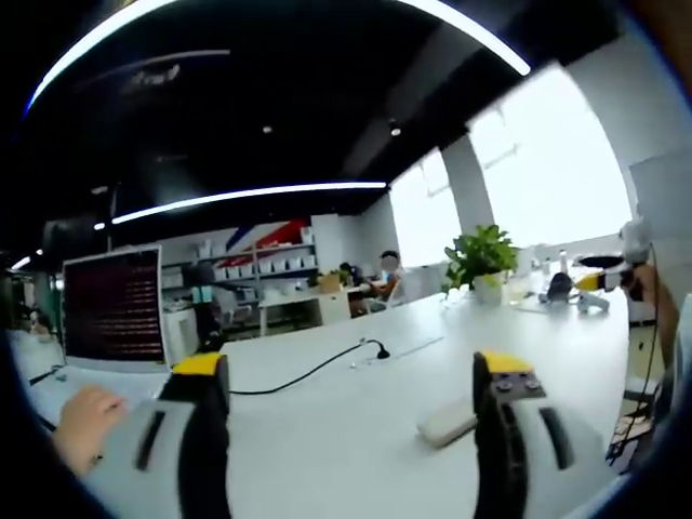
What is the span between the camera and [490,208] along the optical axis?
97.16 inches

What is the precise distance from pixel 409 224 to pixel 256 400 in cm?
417.4

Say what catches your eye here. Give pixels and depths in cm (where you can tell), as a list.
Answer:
- black cable (309,372)
- pale flat block (446,421): 23.8 cm
- white table (357,460)

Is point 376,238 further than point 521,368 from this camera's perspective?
Yes

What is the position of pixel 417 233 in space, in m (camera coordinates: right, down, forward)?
(1.189, -0.426, 4.038)

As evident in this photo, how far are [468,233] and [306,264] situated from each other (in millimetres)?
3601

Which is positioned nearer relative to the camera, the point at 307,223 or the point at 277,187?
the point at 277,187

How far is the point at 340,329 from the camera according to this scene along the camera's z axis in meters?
1.016

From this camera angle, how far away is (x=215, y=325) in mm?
3299

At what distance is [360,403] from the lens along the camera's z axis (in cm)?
37.2

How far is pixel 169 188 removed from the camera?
112.94 inches

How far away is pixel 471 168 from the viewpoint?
8.546ft

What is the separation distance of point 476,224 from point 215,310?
4.422 meters

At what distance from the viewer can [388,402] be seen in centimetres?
35.9

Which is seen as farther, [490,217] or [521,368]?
[490,217]

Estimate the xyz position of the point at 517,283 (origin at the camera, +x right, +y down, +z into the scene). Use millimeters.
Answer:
(704, 119, 780)

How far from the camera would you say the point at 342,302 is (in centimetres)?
303.6

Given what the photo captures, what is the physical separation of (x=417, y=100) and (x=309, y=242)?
395.2cm
